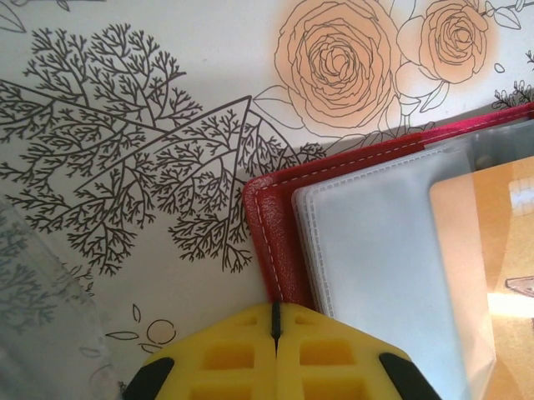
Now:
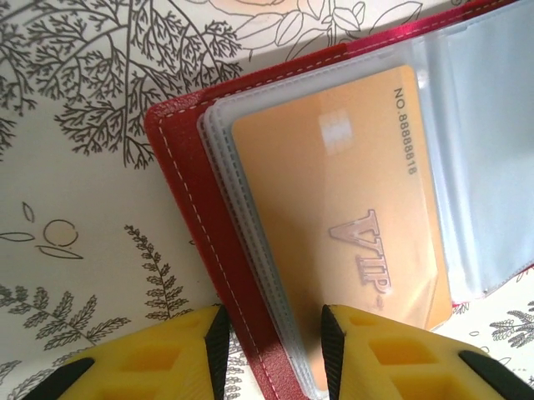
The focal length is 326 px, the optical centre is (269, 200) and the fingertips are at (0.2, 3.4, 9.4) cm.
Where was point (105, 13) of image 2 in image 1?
[219, 140]
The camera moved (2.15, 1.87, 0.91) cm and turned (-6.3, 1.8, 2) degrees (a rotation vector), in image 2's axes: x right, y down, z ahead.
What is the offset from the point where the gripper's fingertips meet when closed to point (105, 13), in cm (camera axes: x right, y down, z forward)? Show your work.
Same point in image 1: (219, 140)
Lens distortion: small
With the camera's turn undone = (219, 140) rotated by (6.3, -1.8, -2) degrees = (204, 104)
Shift in x = 204 - 105 = 99 px
Pixels from centre = 204 - 269 = -65 px
Depth = (focal length × move right - pixels from centre × move ahead) / shift = (326 × 2.15 - (-65) × 0.91) / 99 = (700.9 - (-59.15)) / 99 = 760.05 / 99 = 7.7 cm
Right of the camera = (x - centre x) × depth / focal length = (105 - 269) × 7.7 / 326 = -3.9 cm
Down from the camera = (y - centre y) × depth / focal length = (13 - 200) × 7.7 / 326 = -4.4 cm
Offset = (right, down, depth) - fingertips = (-3.9, -4.4, 7.7) - (0.2, 3.4, 9.4) = (-4.1, -7.8, -1.7) cm
Would closing now pinch that exact spot? no
